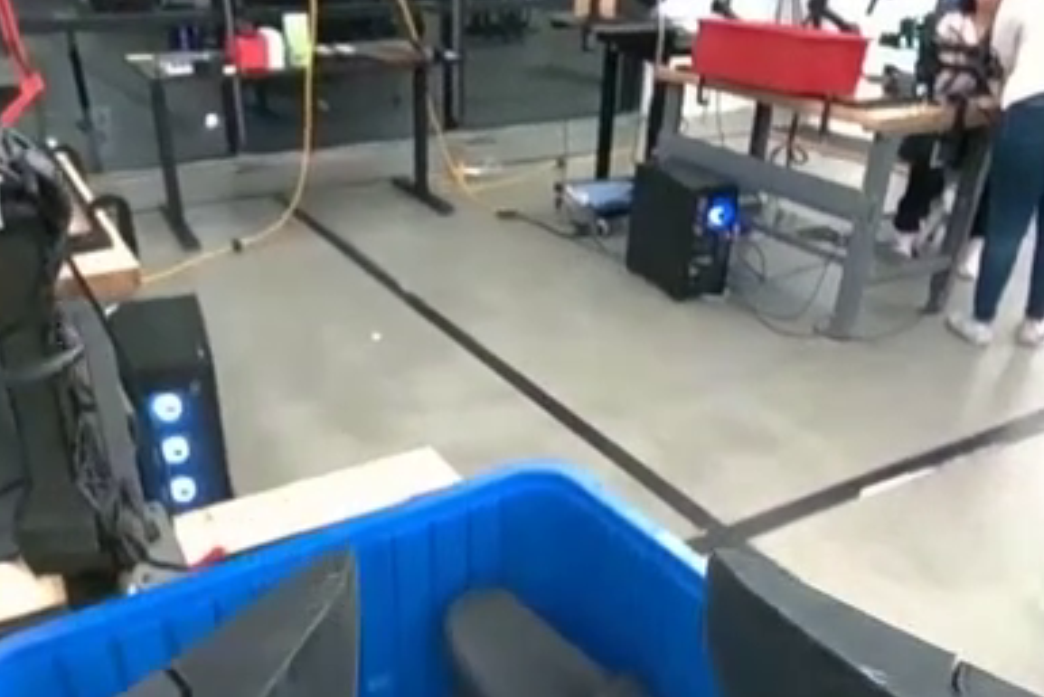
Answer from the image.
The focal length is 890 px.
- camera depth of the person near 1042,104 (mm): 2947
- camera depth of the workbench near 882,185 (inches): 124.5
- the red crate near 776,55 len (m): 0.672
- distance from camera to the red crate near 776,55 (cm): 328.8
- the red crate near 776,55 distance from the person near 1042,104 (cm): 90.7
